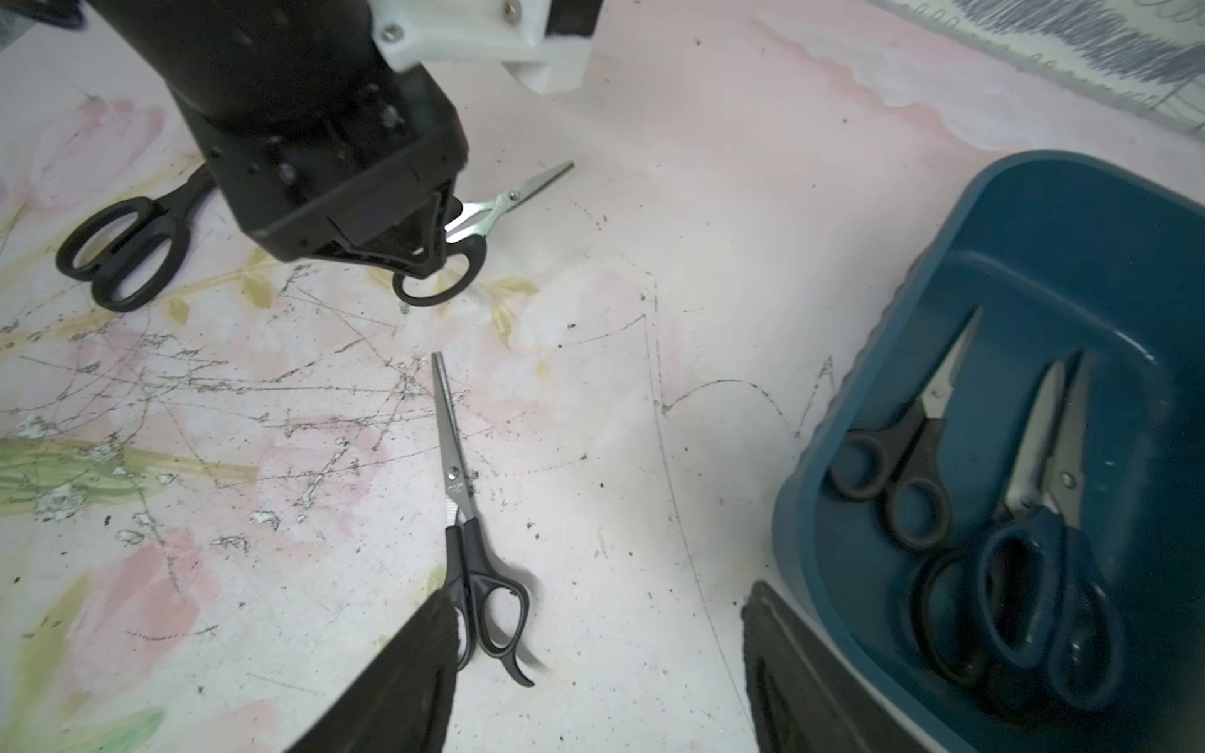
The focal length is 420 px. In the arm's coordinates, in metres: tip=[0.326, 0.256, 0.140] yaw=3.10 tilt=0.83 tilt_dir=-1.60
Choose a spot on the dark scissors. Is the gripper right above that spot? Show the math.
Dark scissors: at (901, 448)
Spot straight below the gripper: (599, 572)
Error right in the picture ≈ 0.152 m
Error up in the picture ≈ 0.055 m
Picture right, in the arm's axes = (cos(yaw), sin(yaw)) = (cos(3.10), sin(3.10)) = (-0.999, 0.042)
Picture up, in the arm's axes = (-sin(yaw), cos(yaw)) = (-0.042, -0.999)
Move = error right * picture right + error up * picture up = 0.152 * (-0.999, 0.042) + 0.055 * (-0.042, -0.999) = (-0.154, -0.049) m
New position = tip + move = (0.326, 0.256) + (-0.154, -0.049) = (0.172, 0.207) m
Length of the move = sqrt((-0.154)^2 + (-0.049)^2) = 0.162 m
Lined up (within 0.02 m)? 0.162 >= 0.02, so no
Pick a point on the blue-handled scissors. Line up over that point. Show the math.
Blue-handled scissors: at (1044, 492)
Spot straight below the gripper: (599, 572)
Error right in the picture ≈ 0.212 m
Error up in the picture ≈ 0.036 m
Picture right, in the arm's axes = (cos(yaw), sin(yaw)) = (cos(3.10), sin(3.10)) = (-0.999, 0.042)
Picture up, in the arm's axes = (-sin(yaw), cos(yaw)) = (-0.042, -0.999)
Move = error right * picture right + error up * picture up = 0.212 * (-0.999, 0.042) + 0.036 * (-0.042, -0.999) = (-0.213, -0.027) m
New position = tip + move = (0.326, 0.256) + (-0.213, -0.027) = (0.113, 0.229) m
Length of the move = sqrt((-0.213)^2 + (-0.027)^2) = 0.215 m
Already lined up (within 0.02 m)? 0.215 >= 0.02, so no
